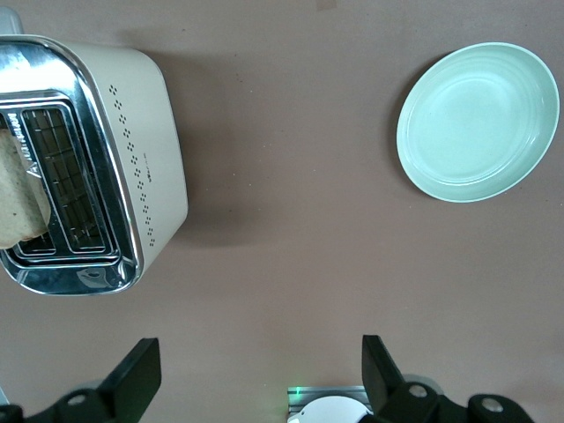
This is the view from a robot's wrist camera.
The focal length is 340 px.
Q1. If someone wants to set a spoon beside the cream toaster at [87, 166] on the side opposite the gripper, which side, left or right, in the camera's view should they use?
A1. left

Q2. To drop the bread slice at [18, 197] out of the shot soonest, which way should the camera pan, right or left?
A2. right

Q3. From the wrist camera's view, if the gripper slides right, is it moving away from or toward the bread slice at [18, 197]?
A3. away from

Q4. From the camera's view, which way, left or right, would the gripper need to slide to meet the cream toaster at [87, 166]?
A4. left

